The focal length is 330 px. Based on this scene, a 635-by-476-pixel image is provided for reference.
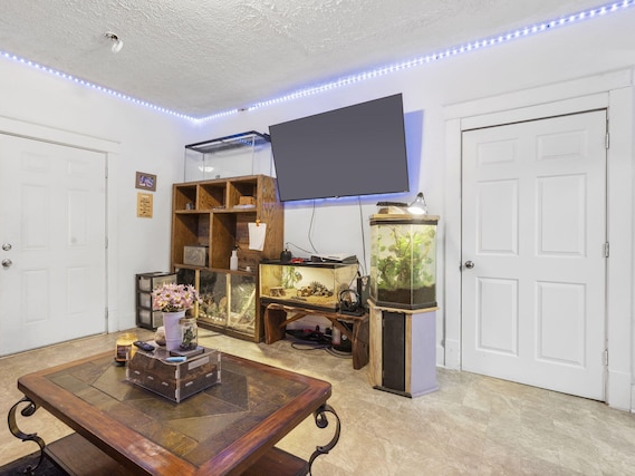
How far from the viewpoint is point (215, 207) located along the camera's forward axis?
412 cm

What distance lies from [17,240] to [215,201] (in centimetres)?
209

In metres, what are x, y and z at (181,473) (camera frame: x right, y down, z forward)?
(-0.41, 0.70, 0.97)

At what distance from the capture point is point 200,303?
4165 millimetres

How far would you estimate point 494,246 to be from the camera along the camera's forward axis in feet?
9.40

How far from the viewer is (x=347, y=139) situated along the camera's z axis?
3270 millimetres

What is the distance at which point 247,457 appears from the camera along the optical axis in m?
1.06

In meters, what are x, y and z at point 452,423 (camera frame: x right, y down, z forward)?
(0.85, 1.18, 2.13)

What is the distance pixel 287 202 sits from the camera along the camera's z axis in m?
3.95

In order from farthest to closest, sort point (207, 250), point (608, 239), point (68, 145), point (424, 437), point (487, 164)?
point (207, 250)
point (68, 145)
point (487, 164)
point (608, 239)
point (424, 437)

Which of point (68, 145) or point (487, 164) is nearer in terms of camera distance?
point (487, 164)

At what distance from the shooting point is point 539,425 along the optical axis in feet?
6.99

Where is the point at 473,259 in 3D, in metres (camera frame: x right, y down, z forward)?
(1.36, 0.19, 2.94)

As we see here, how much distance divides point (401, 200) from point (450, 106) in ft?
3.04

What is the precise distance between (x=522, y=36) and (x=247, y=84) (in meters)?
2.58

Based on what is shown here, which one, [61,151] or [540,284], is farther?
[61,151]

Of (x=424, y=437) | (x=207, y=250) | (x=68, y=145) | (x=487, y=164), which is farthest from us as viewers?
(x=207, y=250)

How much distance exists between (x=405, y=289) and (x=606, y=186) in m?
1.61

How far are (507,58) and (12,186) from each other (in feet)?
15.0

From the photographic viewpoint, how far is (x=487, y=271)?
2893mm

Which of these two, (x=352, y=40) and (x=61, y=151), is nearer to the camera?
(x=352, y=40)

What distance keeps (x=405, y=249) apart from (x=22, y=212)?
359 cm

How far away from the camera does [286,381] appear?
160 cm
